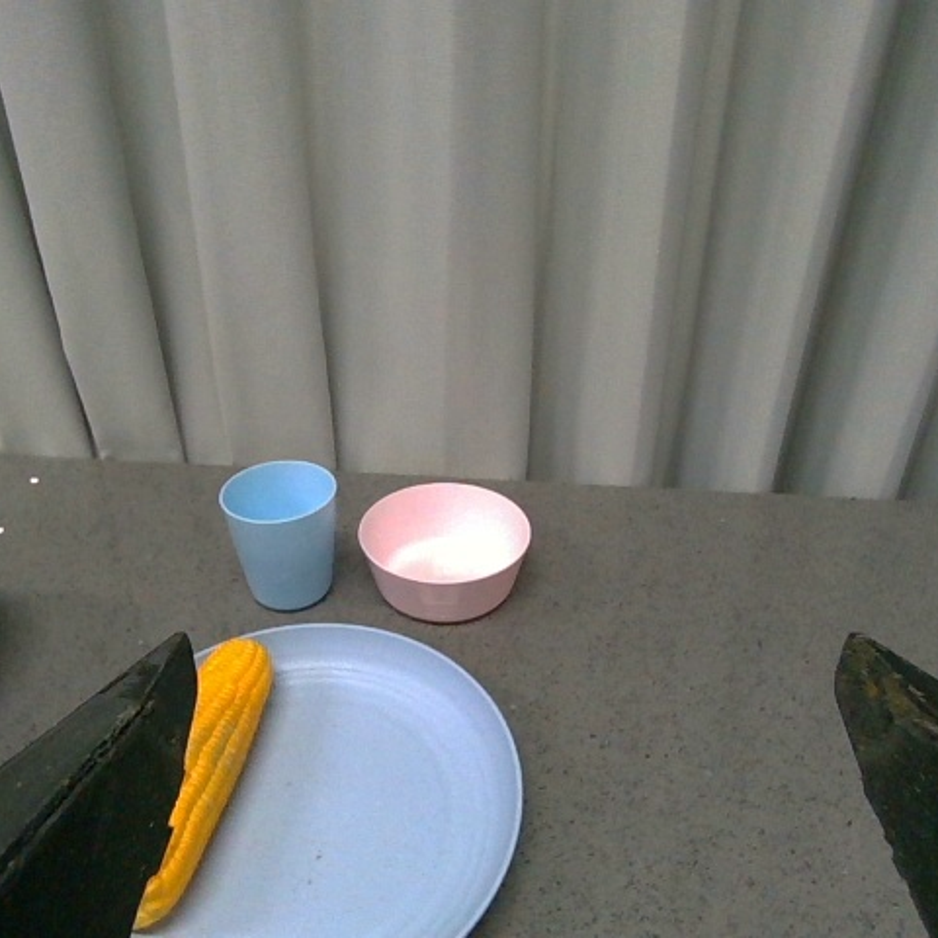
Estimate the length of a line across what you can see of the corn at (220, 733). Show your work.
Real size ≈ 14.1 cm
Edges: (178, 899), (244, 640)
Size in pixels = √((244 − 178)² + (899 − 640)²) = 267 px
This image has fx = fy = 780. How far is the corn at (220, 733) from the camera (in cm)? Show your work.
Distance from the camera = focal length × real size ÷ size in pixels = 780 × 14.1 ÷ 267 = 41.2 cm
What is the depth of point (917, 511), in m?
0.649
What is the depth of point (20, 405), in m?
0.709
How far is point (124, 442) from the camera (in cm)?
72.0
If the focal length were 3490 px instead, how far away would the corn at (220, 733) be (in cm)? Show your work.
Distance from the camera = focal length × real size ÷ size in pixels = 3490 × 14.1 ÷ 267 = 184.3 cm
